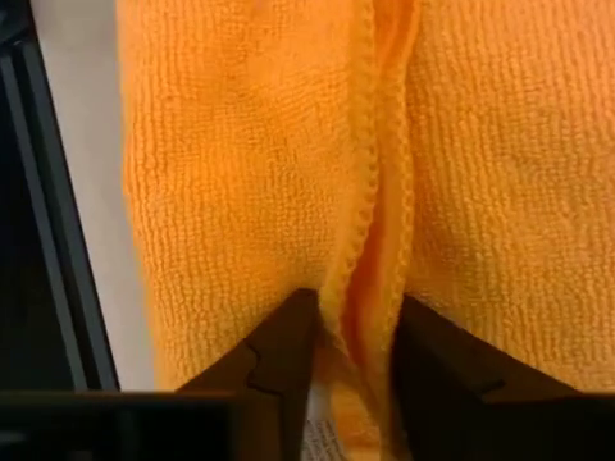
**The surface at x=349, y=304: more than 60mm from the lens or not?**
Yes

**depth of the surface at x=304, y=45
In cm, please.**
10.7cm, roughly.

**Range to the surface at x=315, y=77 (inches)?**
The depth is 4.1in.

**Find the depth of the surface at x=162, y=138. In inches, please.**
Somewhere near 4.3in.

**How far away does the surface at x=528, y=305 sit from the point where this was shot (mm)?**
Approximately 94mm.

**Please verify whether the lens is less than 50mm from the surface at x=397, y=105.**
No

